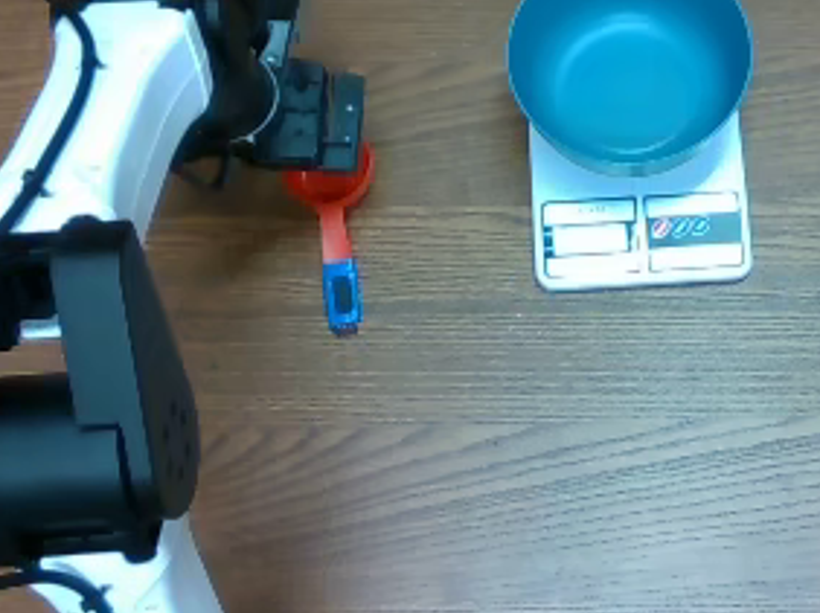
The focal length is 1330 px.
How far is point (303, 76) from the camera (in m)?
0.84
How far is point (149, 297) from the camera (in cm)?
51.4
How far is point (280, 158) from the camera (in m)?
0.83
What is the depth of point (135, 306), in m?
0.50
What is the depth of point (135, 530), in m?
0.52
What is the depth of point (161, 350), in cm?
52.4
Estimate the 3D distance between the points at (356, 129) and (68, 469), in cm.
38.8
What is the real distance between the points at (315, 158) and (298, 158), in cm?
1.1
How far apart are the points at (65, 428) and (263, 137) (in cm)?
34.9
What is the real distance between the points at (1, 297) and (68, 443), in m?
0.07
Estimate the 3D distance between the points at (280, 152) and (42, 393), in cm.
33.7
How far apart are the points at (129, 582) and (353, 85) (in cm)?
40.1
